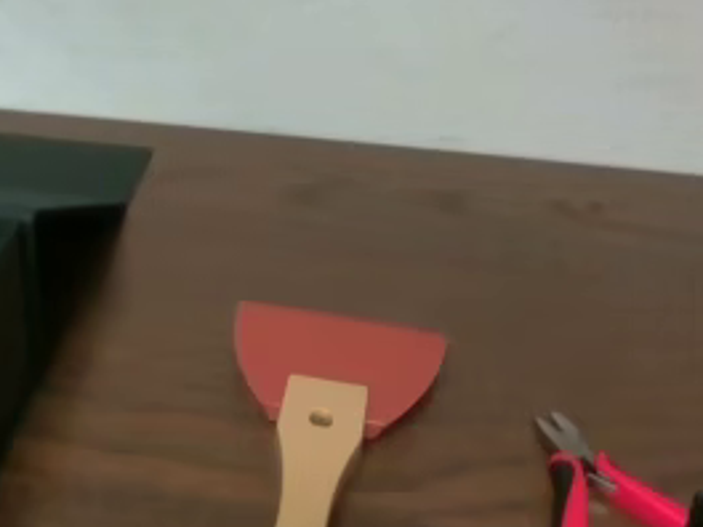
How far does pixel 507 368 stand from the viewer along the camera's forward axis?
16.40 inches

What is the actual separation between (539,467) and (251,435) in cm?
11.8

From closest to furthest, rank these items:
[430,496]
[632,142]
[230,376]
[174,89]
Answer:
[430,496] → [230,376] → [174,89] → [632,142]

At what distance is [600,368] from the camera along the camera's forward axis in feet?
1.40

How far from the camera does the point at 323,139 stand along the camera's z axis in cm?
61.6

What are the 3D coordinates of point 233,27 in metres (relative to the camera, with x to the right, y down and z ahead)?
(-0.079, -0.156, 0.564)

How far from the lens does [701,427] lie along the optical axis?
0.40 metres

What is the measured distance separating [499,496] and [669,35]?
0.37 m

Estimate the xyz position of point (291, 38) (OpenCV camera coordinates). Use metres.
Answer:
(-0.041, -0.150, 0.570)

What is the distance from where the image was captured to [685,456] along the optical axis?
1.246 ft

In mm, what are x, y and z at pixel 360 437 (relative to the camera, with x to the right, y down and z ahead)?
(3, 68, 341)

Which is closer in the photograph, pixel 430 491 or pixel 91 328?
pixel 430 491

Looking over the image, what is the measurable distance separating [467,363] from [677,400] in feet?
0.32

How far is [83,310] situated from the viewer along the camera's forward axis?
411 millimetres

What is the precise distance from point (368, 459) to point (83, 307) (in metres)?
0.16

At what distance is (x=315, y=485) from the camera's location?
0.32 m

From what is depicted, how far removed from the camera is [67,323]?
1.317ft

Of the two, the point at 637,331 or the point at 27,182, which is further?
the point at 27,182

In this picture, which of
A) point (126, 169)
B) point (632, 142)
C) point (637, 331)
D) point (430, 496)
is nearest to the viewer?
point (430, 496)

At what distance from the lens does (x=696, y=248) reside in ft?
1.79

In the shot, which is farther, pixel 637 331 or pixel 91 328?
pixel 637 331

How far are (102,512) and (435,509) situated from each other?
124mm

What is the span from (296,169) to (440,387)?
22.6cm
